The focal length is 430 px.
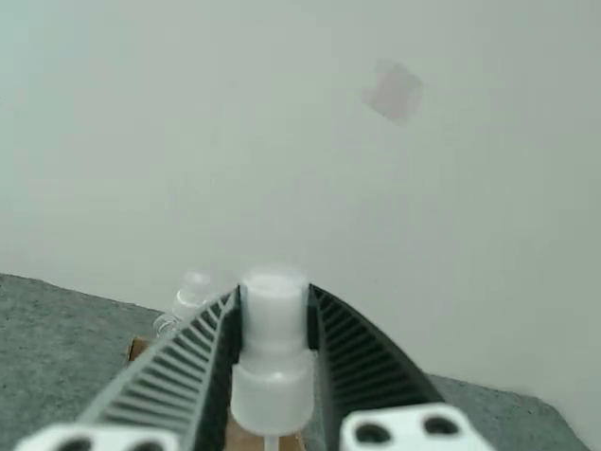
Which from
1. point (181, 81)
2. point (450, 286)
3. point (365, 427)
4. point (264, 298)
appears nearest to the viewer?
point (365, 427)

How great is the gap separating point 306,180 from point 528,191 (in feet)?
1.152

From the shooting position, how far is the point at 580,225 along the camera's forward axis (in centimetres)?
69.9

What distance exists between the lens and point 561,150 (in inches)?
25.07

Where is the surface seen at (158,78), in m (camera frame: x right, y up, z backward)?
(-0.167, 0.173, -0.506)

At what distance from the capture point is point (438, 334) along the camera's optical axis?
75.0 cm

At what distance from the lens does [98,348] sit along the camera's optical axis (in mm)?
478

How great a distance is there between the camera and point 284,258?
63.0 centimetres

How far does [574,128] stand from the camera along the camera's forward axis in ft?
2.046

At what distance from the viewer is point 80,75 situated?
48.9cm

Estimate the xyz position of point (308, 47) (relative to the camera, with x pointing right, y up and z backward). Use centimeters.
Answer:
(0.9, 21.7, -52.4)

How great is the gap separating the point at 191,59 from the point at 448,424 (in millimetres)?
512

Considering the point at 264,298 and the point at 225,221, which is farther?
the point at 225,221

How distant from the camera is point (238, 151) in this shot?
0.563 metres

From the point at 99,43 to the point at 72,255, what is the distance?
0.898 ft

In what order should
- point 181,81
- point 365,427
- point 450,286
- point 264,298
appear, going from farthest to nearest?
point 450,286 > point 181,81 > point 264,298 > point 365,427

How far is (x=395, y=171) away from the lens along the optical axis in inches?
24.21

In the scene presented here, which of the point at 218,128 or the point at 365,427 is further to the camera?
the point at 218,128

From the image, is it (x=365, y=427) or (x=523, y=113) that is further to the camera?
(x=523, y=113)

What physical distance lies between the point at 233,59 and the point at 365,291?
39.9cm

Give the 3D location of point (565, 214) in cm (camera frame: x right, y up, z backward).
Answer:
(42.6, 1.7, -68.9)

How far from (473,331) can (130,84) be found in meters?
0.668

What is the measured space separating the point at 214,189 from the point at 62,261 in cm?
22.5
